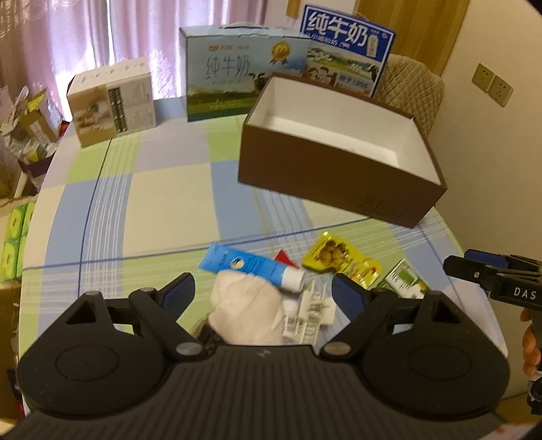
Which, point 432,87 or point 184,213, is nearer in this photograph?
point 184,213

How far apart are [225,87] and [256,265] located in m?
0.388

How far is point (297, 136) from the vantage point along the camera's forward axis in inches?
13.17

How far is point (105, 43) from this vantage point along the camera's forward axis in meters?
0.895

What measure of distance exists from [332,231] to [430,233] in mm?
222

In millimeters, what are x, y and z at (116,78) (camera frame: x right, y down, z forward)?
(-290, -268, 377)

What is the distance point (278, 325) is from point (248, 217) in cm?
18.6

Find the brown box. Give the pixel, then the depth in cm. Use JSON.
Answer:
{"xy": [339, 176], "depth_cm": 37.1}

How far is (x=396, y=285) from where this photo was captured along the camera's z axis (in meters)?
0.313

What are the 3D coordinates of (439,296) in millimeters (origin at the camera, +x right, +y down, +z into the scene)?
(71, 32, 80)

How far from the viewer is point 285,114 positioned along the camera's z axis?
1.854 ft

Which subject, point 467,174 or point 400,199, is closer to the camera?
point 400,199

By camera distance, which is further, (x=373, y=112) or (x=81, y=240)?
(x=373, y=112)

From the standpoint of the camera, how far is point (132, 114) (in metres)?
0.446

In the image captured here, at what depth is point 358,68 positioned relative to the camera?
0.522 metres

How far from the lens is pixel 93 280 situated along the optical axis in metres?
0.286

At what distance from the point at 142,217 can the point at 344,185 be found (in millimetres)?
321

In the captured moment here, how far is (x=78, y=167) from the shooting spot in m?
0.401
